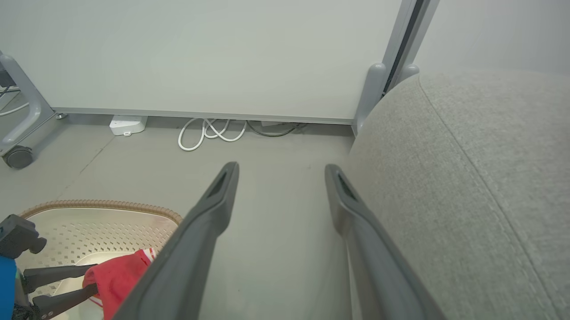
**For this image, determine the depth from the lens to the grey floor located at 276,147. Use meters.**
0.645

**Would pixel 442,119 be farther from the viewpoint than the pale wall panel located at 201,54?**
No.

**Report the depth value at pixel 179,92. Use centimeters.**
57.7

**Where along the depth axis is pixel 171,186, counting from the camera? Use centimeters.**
53.6

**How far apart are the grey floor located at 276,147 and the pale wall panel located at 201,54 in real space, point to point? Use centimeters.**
30.7

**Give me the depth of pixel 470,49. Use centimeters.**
46.0

